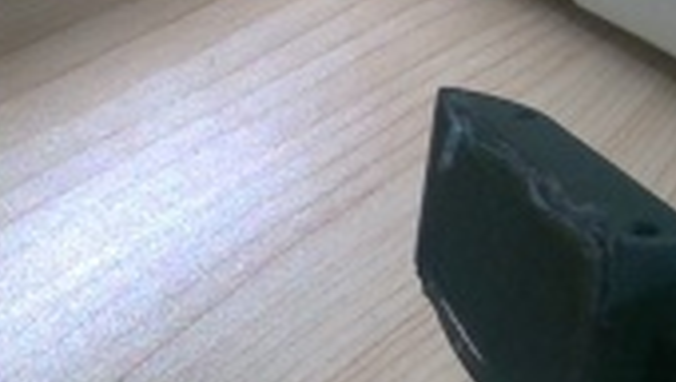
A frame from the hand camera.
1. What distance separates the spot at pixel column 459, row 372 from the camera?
19.0 cm
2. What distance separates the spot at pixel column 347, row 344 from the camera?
18.2 cm
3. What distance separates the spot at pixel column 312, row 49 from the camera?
22.3 cm
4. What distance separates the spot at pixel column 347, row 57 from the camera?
22.7 cm
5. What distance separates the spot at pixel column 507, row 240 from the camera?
9.6 cm
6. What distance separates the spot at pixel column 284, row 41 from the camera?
22.1 cm
